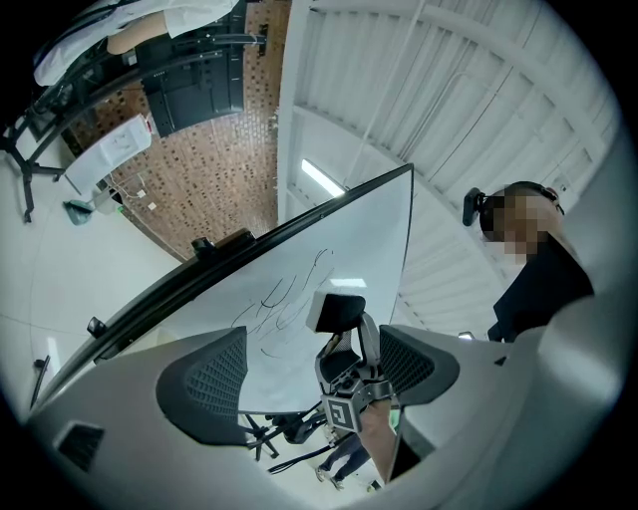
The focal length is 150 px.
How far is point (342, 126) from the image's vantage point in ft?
4.935

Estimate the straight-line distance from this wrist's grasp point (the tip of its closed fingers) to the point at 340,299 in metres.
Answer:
0.082

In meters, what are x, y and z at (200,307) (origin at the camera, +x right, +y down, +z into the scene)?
(-0.151, 0.074, 0.161)

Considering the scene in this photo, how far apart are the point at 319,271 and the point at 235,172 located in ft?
8.215

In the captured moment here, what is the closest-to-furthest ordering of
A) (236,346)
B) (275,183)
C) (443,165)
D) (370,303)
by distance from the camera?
(236,346) → (370,303) → (443,165) → (275,183)

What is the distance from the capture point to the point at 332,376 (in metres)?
0.205

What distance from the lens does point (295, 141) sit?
2.303 meters

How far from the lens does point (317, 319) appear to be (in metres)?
0.172

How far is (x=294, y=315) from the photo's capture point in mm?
285

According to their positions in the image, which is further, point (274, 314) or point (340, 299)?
point (274, 314)

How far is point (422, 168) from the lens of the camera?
1.275 m

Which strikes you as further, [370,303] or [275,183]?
[275,183]

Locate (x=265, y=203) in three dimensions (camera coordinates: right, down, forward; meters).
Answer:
(-1.114, -1.028, 3.092)

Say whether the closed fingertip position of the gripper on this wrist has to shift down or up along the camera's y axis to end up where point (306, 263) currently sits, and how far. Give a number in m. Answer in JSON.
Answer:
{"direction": "up", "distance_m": 0.032}

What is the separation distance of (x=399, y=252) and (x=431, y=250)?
1570mm

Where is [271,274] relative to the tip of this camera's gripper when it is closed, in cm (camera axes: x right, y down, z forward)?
(-7.6, -1.8, 10.9)

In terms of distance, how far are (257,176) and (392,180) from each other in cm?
264.6

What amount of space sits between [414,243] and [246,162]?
9.004 feet

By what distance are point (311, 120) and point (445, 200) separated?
2.063 metres

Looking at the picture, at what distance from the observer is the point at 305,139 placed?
2126mm

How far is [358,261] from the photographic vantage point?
37.6 cm

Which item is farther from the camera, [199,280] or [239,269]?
[239,269]

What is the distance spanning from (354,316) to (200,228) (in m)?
2.947

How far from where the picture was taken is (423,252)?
178.6 cm

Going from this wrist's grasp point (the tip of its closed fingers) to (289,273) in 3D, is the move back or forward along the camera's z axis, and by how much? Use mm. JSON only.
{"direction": "forward", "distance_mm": 132}

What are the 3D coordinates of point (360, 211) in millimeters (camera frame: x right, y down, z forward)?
(93, -85, 311)

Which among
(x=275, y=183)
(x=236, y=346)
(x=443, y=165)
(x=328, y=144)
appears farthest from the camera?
(x=275, y=183)
